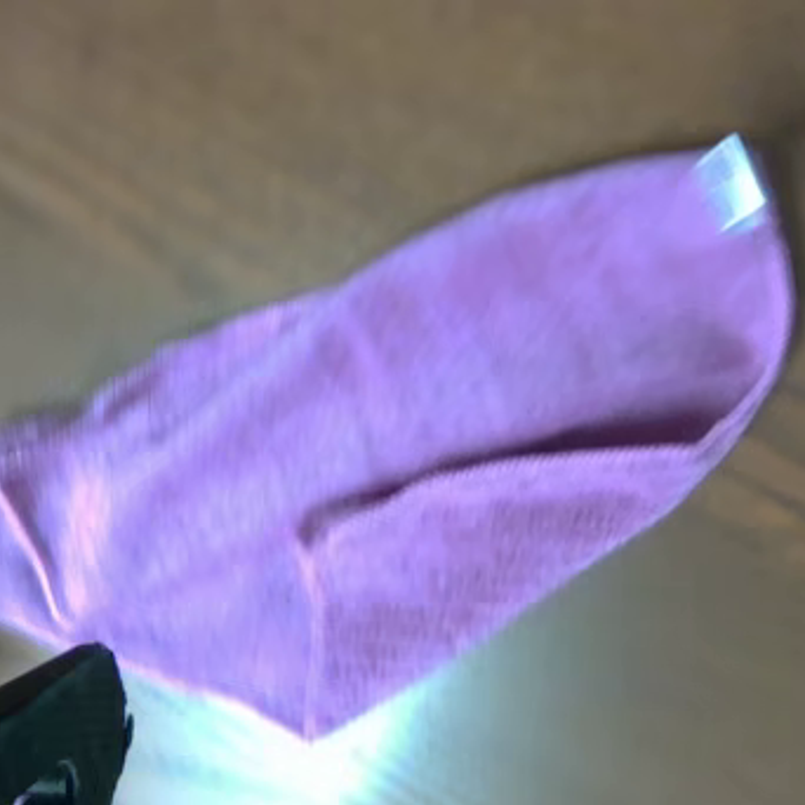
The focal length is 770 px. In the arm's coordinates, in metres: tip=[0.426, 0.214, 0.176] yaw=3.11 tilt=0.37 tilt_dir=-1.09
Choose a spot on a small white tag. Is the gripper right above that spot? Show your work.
Small white tag: pixel (728, 175)
Where the gripper would land: (580, 462)
Gap right in the picture: about 0.047 m
Gap up in the picture: about 0.099 m
Picture right, in the arm's axes = (cos(yaw), sin(yaw)) = (cos(3.11), sin(3.11)) = (-1.000, 0.032)
Picture up, in the arm's axes = (-sin(yaw), cos(yaw)) = (-0.032, -1.000)
Move = gap right * picture right + gap up * picture up = 0.047 * (-1.000, 0.032) + 0.099 * (-0.032, -1.000) = (-0.050, -0.097) m
Target = tip + move = (0.426, 0.214) + (-0.050, -0.097) = (0.376, 0.117) m
Distance to move = sqrt((-0.050)^2 + (-0.097)^2) = 0.109 m
Lined up (within 0.02 m)? 0.109 >= 0.02, so no
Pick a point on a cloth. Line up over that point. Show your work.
Cloth: pixel (373, 460)
Where the gripper would land: (580, 462)
Gap right in the picture: about -0.079 m
Gap up in the picture: about -0.003 m
Picture right, in the arm's axes = (cos(yaw), sin(yaw)) = (cos(3.11), sin(3.11)) = (-1.000, 0.032)
Picture up, in the arm's axes = (-sin(yaw), cos(yaw)) = (-0.032, -1.000)
Move = gap right * picture right + gap up * picture up = -0.079 * (-1.000, 0.032) + (-0.003) * (-0.032, -1.000) = (0.079, 0.000) m
Target = tip + move = (0.426, 0.214) + (0.079, 0.000) = (0.505, 0.214) m
Distance to move = sqrt(0.079^2 + 0.000^2) = 0.079 m
Lined up before moving (within 0.02 m)? 0.079 >= 0.02, so no
